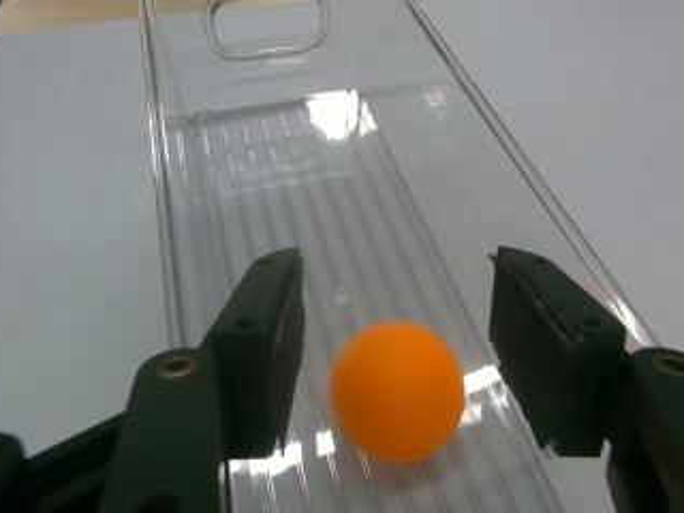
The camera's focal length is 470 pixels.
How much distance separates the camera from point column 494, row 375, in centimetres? It's about 17.1 cm away.
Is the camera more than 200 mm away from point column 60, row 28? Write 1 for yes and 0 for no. 1
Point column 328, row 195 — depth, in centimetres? Approximately 21.7 cm.
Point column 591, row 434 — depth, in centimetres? 7.3 cm or so.
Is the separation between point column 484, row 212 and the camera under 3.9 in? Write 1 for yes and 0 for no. 0
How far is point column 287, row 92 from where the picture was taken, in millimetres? 255 mm or so.
